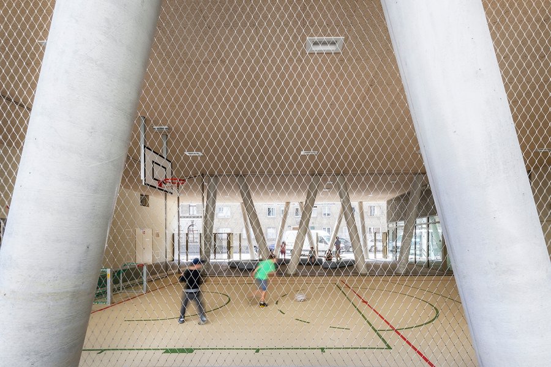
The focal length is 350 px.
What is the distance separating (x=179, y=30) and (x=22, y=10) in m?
1.30

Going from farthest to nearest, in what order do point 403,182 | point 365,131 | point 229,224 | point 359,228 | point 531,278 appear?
point 229,224 → point 359,228 → point 403,182 → point 365,131 → point 531,278

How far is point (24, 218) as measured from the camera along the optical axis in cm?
113

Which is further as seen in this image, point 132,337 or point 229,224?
point 229,224

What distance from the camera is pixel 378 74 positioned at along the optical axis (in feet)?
13.9

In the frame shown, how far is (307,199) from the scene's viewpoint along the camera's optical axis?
11.8 meters

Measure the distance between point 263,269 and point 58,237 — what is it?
18.9ft

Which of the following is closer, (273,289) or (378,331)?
(378,331)

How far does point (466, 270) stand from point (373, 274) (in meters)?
11.6

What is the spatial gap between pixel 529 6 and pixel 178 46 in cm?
325

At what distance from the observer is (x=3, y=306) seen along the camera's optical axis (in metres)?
1.12

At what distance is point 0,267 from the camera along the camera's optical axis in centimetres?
115

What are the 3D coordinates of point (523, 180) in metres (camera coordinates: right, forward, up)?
(0.81, 1.13, 0.01)

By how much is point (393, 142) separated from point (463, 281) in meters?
6.21

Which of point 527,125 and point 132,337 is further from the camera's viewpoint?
point 527,125

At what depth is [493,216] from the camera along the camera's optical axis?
1.11 meters

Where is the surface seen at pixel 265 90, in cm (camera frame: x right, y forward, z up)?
(-14, 474, 126)

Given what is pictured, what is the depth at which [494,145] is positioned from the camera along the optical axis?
1118 mm

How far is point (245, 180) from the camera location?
477 inches

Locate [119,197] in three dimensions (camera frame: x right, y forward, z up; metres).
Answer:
(-5.22, 11.64, -0.46)

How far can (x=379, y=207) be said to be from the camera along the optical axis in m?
26.5

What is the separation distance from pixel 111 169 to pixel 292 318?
493 centimetres

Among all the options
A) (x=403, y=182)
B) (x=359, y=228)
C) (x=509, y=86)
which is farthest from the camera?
(x=359, y=228)
